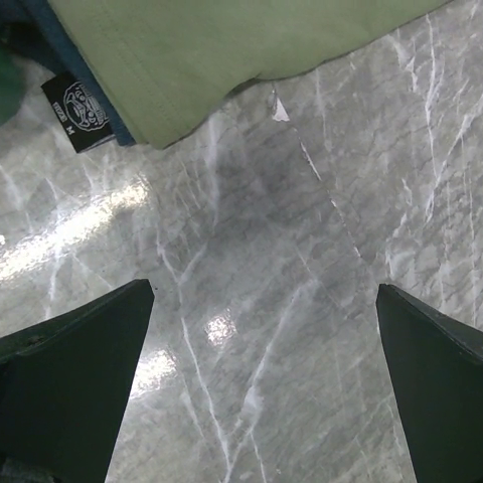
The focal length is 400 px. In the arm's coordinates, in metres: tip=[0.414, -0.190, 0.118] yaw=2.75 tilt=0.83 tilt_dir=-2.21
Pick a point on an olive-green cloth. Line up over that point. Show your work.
Olive-green cloth: pixel (165, 59)
Spot straight below the gripper: (228, 259)
Offset right in the picture ≈ -0.037 m
Offset up in the picture ≈ 0.110 m
Picture right, in the arm's axes = (cos(yaw), sin(yaw)) = (cos(2.75), sin(2.75)) = (-0.924, 0.382)
Picture up, in the arm's axes = (-sin(yaw), cos(yaw)) = (-0.382, -0.924)
Move = offset right * picture right + offset up * picture up = -0.037 * (-0.924, 0.382) + 0.110 * (-0.382, -0.924) = (-0.008, -0.116) m
Goal = tip + move = (0.414, -0.190) + (-0.008, -0.116) = (0.406, -0.306) m
Distance to move = sqrt((-0.008)^2 + (-0.116)^2) = 0.116 m
Lined up to begin with (within 0.02 m)? 0.116 >= 0.02, so no
